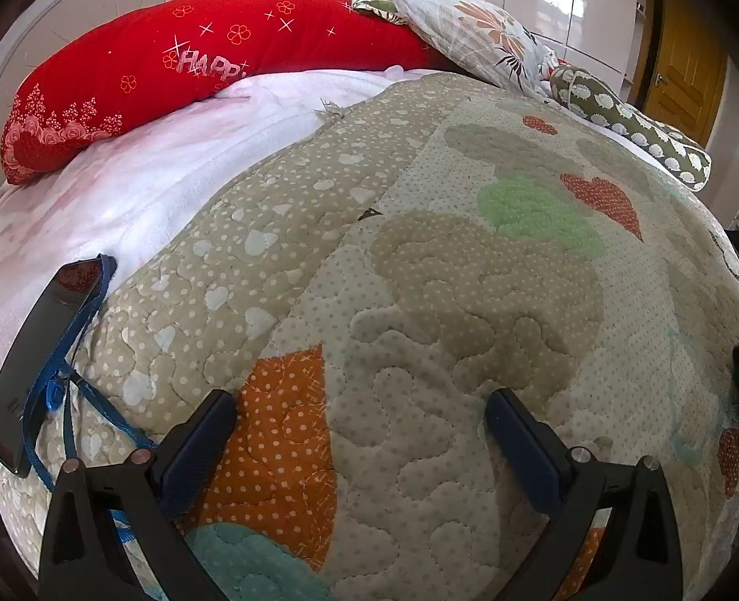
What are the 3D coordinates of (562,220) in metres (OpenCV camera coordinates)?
(0.135, -0.056, 0.171)

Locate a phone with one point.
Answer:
(43,361)

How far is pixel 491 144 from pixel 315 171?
0.16 metres

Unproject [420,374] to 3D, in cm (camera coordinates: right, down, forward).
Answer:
(1.9, 2.8, 10.8)

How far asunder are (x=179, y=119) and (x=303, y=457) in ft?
1.64

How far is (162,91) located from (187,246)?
0.42 m

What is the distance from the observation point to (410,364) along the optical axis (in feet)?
0.36

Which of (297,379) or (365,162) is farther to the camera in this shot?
(365,162)

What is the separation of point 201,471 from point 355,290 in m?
0.09

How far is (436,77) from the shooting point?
1.305ft

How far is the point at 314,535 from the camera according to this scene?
2.77 inches

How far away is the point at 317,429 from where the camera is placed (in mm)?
94

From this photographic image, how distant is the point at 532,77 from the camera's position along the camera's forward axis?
39.8cm

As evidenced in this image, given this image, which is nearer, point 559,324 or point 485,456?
point 485,456

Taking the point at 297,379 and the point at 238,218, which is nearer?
the point at 297,379

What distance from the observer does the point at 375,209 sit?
6.40 inches

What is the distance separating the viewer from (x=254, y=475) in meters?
0.08

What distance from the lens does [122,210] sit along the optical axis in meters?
0.18

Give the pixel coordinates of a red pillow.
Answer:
(183,61)
